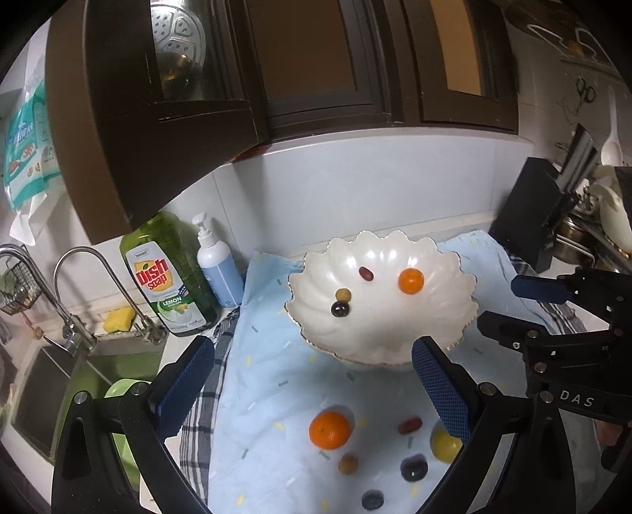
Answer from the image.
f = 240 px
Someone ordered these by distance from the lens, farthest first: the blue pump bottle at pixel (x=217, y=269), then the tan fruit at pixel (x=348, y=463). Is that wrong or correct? correct
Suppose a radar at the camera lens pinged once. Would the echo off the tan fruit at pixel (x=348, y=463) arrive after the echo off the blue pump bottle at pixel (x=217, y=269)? no
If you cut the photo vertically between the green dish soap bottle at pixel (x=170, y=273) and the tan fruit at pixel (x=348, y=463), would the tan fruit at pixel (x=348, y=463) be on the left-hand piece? no
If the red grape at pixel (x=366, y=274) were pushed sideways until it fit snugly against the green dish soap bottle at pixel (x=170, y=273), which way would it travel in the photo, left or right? left
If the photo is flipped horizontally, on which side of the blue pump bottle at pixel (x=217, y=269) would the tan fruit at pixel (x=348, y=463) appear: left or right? left
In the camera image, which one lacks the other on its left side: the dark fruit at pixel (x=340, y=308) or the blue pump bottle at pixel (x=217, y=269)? the blue pump bottle
